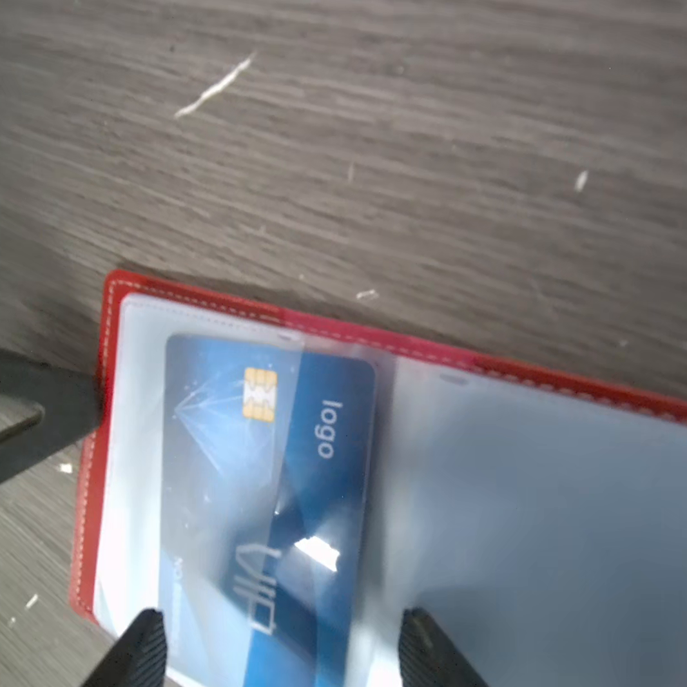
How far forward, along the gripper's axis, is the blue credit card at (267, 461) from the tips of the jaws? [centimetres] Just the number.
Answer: 2.0
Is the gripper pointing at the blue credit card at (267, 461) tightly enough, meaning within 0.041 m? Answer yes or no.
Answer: Yes.
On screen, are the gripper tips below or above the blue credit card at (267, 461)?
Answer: Below.
